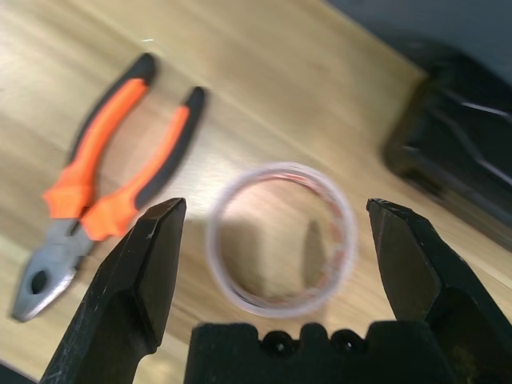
A straight line from the orange-and-black-handled pliers at 82,223 to the white tape roll at 337,270 would be 15cm long.
The true width of the white tape roll at 337,270 is 9cm.
Between the white tape roll at 337,270 and the orange-and-black-handled pliers at 82,223, the one lying at greater depth is the white tape roll.
